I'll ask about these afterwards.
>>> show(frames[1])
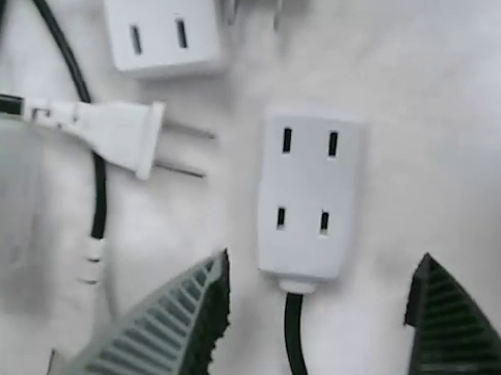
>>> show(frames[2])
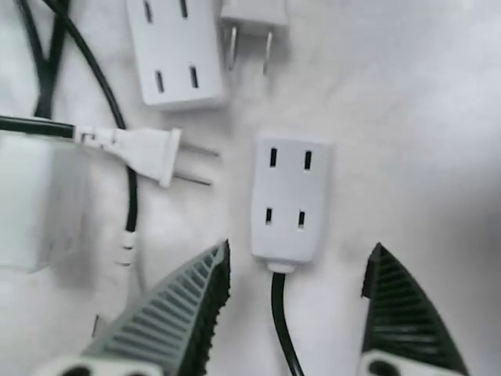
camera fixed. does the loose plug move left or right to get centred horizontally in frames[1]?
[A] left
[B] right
[B] right
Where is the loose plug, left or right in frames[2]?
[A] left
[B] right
[A] left
